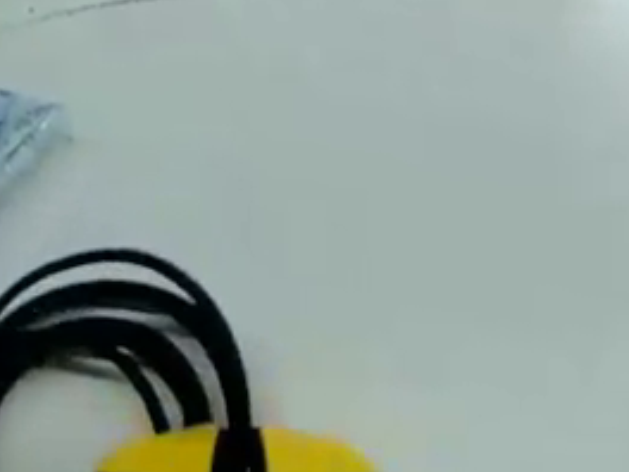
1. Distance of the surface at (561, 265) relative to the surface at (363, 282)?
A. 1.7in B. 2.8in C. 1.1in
B. 2.8in
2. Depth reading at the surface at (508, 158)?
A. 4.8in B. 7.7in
B. 7.7in
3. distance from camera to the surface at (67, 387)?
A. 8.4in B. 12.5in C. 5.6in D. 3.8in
C. 5.6in
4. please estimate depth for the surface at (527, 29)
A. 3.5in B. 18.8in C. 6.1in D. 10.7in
D. 10.7in
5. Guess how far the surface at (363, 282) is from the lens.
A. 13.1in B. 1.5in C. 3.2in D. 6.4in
D. 6.4in
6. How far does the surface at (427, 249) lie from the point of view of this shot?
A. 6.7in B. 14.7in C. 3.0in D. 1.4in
A. 6.7in
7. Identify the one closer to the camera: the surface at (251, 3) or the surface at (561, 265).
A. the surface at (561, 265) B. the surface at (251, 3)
A. the surface at (561, 265)
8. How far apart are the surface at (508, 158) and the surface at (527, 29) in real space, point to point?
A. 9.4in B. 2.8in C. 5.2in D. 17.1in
C. 5.2in
